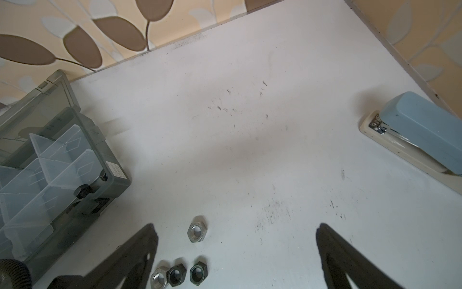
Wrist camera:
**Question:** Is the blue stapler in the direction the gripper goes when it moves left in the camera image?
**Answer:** no

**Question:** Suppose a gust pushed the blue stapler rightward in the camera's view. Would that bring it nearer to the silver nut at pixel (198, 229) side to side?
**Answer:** no

